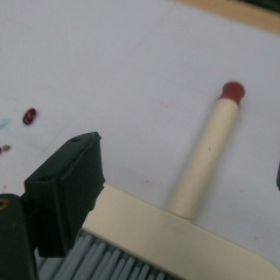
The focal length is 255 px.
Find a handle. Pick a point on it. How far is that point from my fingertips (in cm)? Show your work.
Where the fingertips would meet: pixel (189, 154), depth ≈ 11.2 cm
Handle: pixel (207, 156), depth ≈ 20.4 cm
Forward = object depth - fingertip depth = 20.4 - 11.2 = 9.2 cm
Right of the fingertips ≈ 2.1 cm
Down from the fingertips ≈ 0.7 cm
Total distance = √(forward² + right² + down²) = √(9.2² + 2.1² + 0.7²) = 9.5 cm
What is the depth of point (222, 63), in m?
0.28
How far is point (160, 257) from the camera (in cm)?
15.5
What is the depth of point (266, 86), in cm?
27.2
